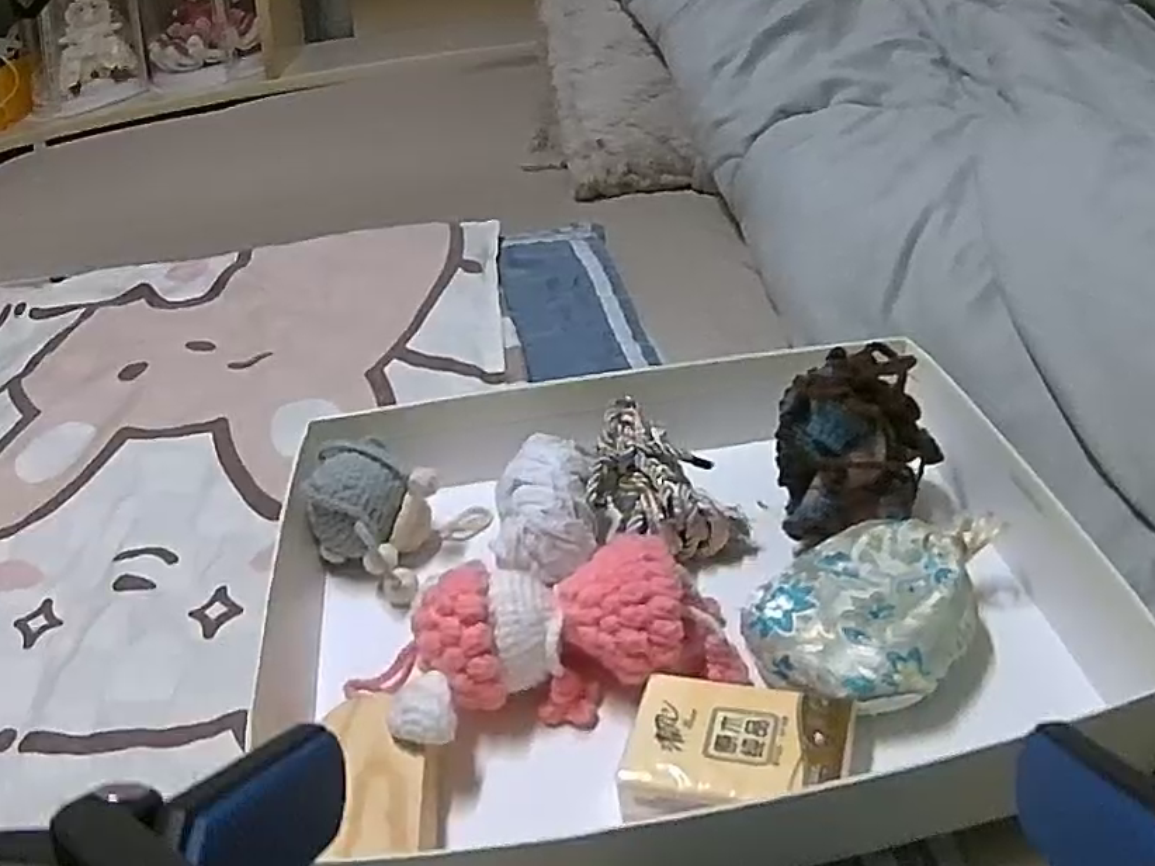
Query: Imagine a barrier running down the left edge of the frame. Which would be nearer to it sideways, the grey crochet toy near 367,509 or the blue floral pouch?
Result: the grey crochet toy
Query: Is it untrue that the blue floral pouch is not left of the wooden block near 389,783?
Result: no
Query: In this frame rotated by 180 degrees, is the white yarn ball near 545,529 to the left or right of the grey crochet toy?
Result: left
